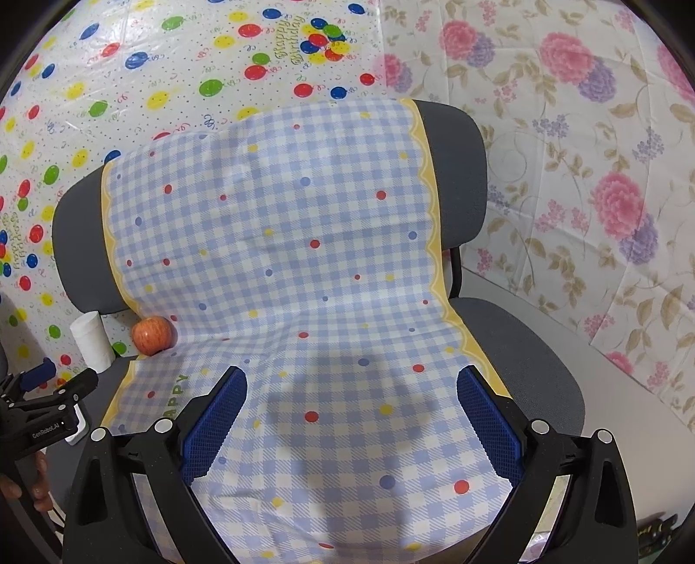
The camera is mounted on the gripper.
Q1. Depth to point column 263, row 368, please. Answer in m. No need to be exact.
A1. 0.34

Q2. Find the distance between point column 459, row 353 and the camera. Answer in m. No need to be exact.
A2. 0.34

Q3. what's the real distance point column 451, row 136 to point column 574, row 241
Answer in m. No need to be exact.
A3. 0.29

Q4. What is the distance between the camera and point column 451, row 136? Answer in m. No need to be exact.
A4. 0.38

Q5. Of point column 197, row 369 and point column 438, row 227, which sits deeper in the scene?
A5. point column 438, row 227

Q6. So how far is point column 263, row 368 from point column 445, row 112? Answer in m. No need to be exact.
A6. 0.51

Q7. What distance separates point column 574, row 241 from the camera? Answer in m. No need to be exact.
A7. 0.36

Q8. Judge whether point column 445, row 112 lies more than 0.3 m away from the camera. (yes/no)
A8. yes

